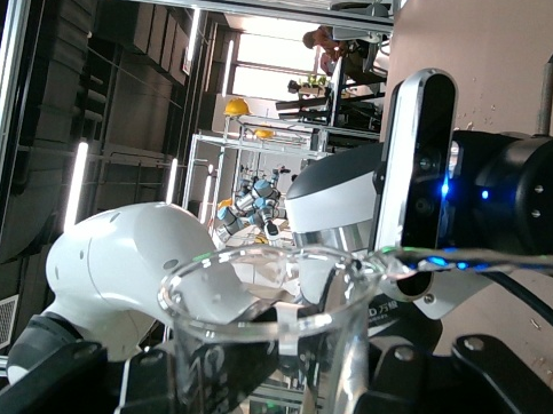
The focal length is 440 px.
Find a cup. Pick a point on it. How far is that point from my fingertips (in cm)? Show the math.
Where the fingertips would meet: at (290, 311), depth: about 16.4 cm
Cup: at (250, 368), depth: about 10.1 cm
Forward = object depth - fingertip depth = 10.1 - 16.4 = -6.3 cm
Right of the fingertips: about -0.5 cm
Down from the fingertips: about -1.0 cm
Straight-line distance = sqrt(forward^2 + right^2 + down^2) = sqrt((-6.3)^2 + (-0.5)^2 + (-1.0)^2) = 6.4 cm
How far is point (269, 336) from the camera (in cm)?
10.3
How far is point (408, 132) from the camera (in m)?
0.211
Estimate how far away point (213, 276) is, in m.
0.135
